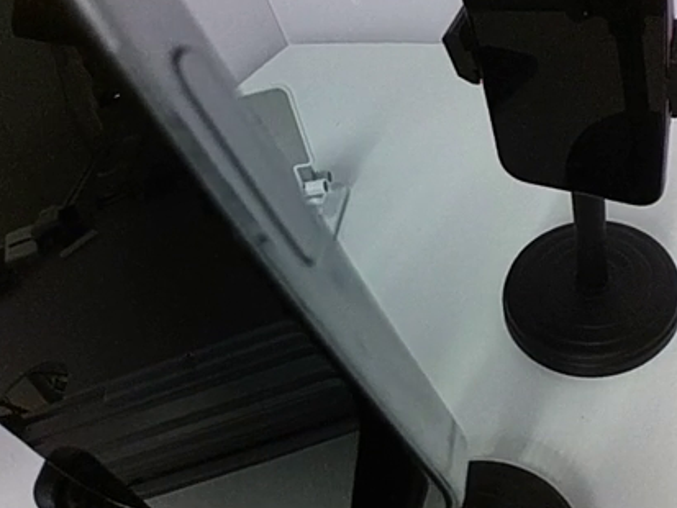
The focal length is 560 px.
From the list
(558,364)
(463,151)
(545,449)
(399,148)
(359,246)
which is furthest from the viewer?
(399,148)

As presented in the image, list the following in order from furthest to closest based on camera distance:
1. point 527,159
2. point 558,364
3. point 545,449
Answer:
point 558,364 > point 545,449 > point 527,159

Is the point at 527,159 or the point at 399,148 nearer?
the point at 527,159

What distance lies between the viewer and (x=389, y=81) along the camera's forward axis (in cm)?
60.4

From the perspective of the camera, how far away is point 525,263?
34.4 centimetres

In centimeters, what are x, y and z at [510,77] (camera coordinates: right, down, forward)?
(6.1, -6.4, 19.0)

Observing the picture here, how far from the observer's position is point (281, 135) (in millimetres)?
415

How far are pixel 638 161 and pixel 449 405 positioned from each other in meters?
0.180

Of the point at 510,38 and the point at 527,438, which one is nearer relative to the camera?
the point at 510,38

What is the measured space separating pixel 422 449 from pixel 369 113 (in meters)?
0.536

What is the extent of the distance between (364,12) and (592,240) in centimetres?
53.0

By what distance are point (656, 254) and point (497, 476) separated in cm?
16.7

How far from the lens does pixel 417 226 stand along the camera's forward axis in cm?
42.3

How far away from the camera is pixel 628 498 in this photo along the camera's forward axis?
0.761 feet

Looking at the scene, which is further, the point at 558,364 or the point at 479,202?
the point at 479,202

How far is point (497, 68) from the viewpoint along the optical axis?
189 millimetres

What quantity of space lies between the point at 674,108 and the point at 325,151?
41.2cm

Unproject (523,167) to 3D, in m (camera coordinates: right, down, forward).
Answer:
(0.076, -0.036, 0.222)

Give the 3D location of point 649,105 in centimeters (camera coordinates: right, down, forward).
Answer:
(10.2, -5.0, 16.3)

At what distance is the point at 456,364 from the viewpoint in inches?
12.83

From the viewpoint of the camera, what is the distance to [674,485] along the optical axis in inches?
8.88

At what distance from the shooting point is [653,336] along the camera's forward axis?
0.275m

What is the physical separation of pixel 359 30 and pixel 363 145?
10.97 inches
